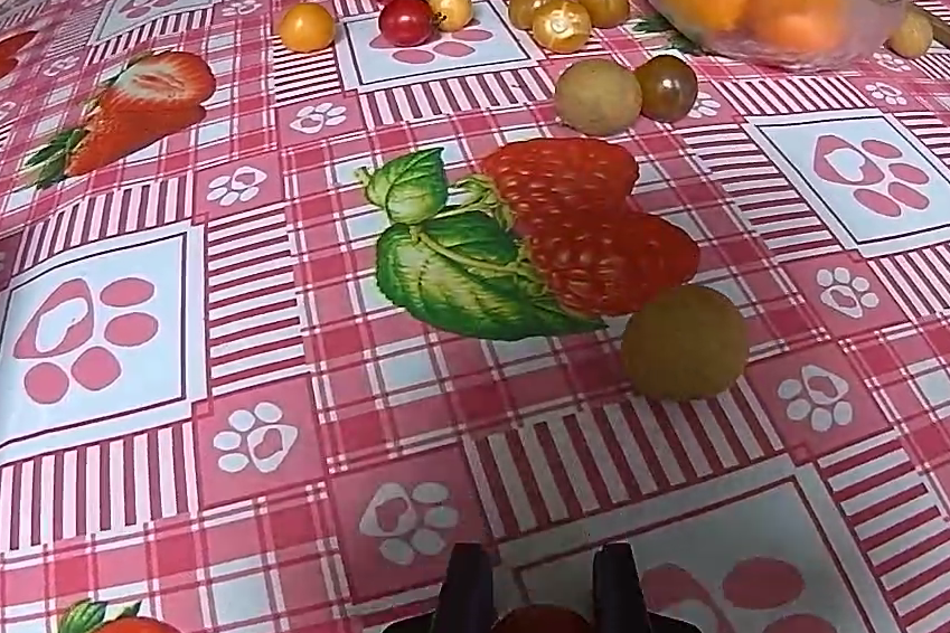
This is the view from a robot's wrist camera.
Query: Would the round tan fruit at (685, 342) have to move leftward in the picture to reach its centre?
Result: Yes.
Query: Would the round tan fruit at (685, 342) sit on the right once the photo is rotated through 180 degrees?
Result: No.
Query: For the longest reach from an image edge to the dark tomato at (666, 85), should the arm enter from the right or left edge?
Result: Left.
